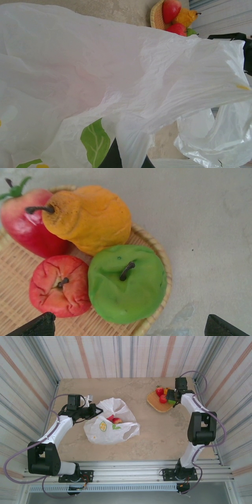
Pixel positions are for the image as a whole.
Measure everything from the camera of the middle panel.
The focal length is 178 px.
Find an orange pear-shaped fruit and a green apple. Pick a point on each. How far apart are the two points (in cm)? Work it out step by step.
Orange pear-shaped fruit: pixel (91, 216), depth ≈ 13.8 cm
Green apple: pixel (127, 284), depth ≈ 13.6 cm
Offset across the image ≈ 5.9 cm
Depth offset = 13.8 - 13.6 = 0.2 cm
Straight-line distance = √(offset across the image² + depth offset²) = √(5.9² + 0.2²) = 5.9 cm
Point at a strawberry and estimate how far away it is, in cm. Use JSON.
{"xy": [28, 223], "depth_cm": 16.5}
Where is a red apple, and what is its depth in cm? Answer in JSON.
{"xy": [60, 287], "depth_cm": 15.2}
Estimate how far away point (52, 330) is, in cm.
9.1
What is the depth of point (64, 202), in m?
0.127
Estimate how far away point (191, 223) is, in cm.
22.3
